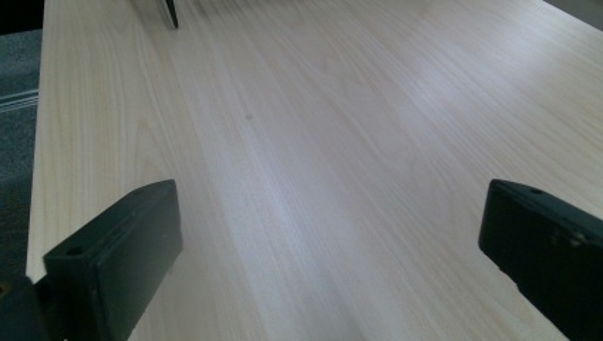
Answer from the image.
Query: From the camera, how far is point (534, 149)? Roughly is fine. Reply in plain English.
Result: Around 24 cm.
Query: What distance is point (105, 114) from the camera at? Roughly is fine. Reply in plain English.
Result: Somewhere near 24 cm.
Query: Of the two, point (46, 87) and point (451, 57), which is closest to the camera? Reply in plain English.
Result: That would be point (46, 87).
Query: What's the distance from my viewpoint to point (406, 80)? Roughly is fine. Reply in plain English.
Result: Around 29 cm.
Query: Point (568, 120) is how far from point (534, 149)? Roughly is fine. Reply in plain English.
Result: I get 6 cm.
